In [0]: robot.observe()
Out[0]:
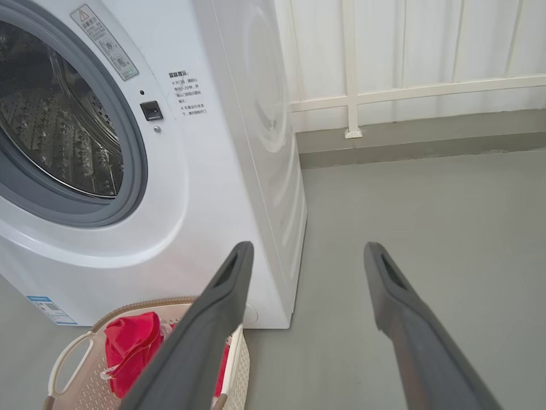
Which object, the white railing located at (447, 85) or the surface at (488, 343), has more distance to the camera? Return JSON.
{"answer": "white railing located at (447, 85)"}
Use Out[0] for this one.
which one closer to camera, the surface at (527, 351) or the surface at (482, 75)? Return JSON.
{"answer": "surface at (527, 351)"}
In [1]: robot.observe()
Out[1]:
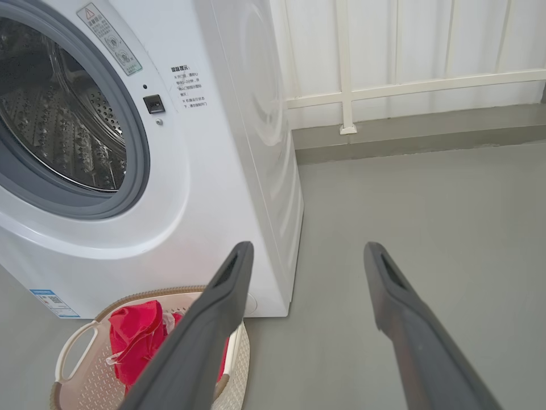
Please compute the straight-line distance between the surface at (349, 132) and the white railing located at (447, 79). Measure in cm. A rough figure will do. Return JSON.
{"answer_cm": 44}
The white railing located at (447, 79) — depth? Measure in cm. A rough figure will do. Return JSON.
{"answer_cm": 106}
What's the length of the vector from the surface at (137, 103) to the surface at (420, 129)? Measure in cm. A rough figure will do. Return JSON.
{"answer_cm": 110}
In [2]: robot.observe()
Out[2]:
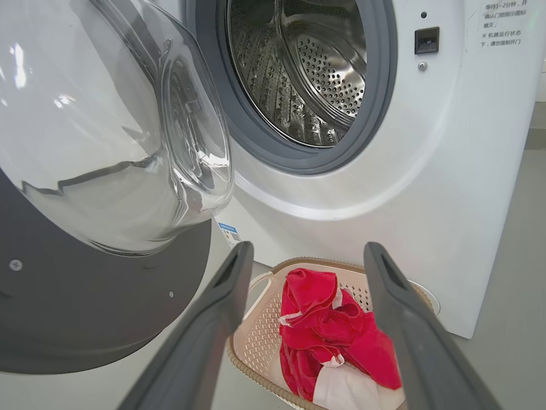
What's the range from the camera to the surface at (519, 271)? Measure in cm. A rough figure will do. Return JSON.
{"answer_cm": 51}
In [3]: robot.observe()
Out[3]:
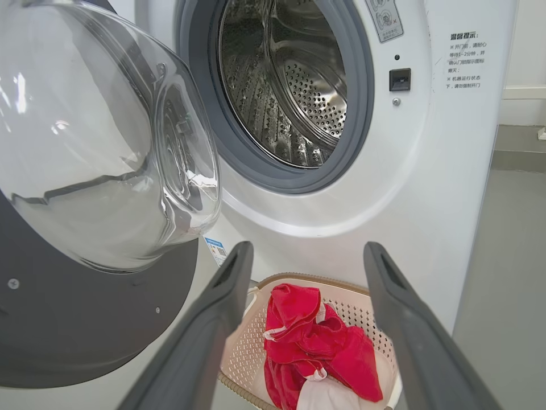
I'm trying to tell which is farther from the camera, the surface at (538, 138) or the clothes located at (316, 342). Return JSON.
{"answer": "surface at (538, 138)"}
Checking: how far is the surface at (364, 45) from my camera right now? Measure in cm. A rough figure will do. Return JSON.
{"answer_cm": 29}
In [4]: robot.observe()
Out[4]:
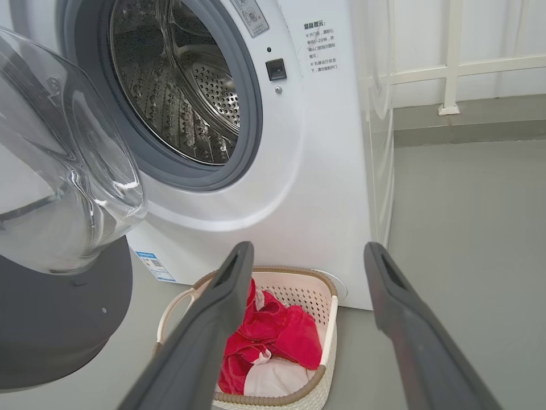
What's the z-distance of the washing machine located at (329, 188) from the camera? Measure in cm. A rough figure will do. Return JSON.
{"answer_cm": 39}
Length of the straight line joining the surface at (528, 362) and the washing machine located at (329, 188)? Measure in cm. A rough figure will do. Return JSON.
{"answer_cm": 42}
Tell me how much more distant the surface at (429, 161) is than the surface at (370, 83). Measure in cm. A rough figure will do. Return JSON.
{"answer_cm": 57}
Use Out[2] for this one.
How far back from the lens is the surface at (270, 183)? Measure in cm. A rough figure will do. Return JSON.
{"answer_cm": 54}
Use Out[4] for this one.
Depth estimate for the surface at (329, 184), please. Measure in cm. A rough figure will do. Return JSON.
{"answer_cm": 39}
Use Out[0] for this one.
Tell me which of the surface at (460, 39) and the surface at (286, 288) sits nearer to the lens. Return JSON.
{"answer": "surface at (286, 288)"}
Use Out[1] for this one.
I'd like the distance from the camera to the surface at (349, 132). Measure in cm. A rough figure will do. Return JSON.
{"answer_cm": 120}
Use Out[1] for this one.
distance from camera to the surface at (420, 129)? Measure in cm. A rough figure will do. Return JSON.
{"answer_cm": 111}
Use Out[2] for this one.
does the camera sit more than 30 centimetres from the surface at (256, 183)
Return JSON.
{"answer": true}
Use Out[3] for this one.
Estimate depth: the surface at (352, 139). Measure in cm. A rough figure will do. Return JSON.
{"answer_cm": 36}
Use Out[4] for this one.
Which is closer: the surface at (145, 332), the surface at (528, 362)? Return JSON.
{"answer": "surface at (528, 362)"}
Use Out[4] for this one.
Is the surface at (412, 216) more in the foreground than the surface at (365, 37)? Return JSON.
{"answer": false}
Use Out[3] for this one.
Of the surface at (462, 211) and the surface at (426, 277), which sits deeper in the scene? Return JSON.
{"answer": "surface at (426, 277)"}
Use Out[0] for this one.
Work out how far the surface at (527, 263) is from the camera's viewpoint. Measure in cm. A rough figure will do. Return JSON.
{"answer_cm": 57}
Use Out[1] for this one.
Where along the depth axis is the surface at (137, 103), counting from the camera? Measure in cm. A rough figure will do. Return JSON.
{"answer_cm": 39}
